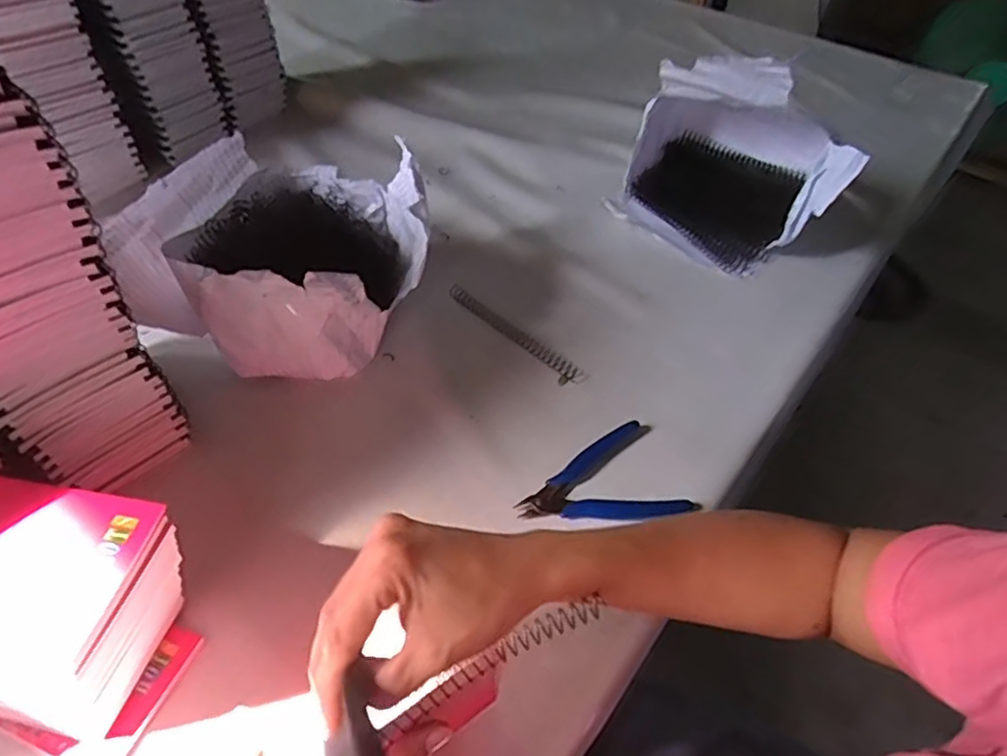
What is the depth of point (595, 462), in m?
0.468
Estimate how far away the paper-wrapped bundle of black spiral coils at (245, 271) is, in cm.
55.4
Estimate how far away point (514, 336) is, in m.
0.582
